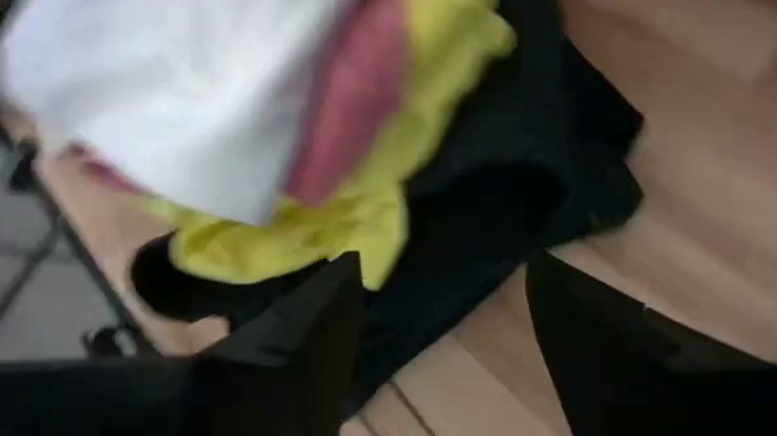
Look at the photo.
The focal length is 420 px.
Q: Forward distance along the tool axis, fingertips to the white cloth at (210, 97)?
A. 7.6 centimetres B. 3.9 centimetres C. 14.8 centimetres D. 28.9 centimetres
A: A
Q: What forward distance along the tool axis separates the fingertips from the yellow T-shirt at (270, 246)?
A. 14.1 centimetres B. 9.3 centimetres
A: A
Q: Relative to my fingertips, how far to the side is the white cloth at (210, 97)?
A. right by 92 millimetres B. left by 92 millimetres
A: B
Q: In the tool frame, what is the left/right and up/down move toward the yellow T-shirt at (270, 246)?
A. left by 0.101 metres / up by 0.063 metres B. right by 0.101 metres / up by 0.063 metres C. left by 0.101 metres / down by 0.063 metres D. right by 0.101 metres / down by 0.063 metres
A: C
